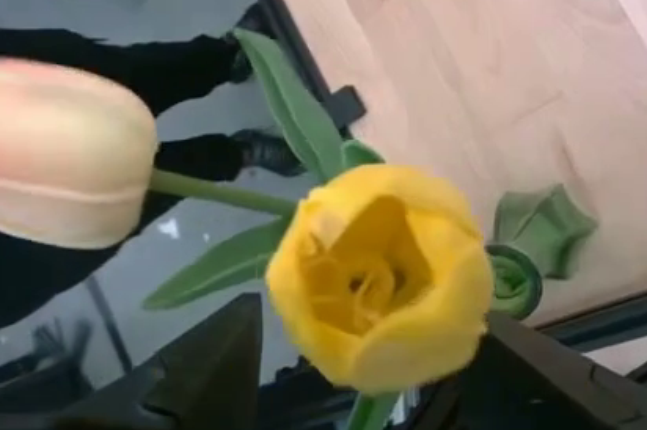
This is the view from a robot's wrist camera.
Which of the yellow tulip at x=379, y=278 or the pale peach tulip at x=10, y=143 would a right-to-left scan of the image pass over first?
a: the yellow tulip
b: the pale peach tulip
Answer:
a
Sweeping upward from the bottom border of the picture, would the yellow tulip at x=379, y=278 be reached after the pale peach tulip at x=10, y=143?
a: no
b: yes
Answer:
a
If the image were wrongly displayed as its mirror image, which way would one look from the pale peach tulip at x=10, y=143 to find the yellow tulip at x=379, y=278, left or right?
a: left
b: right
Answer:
a
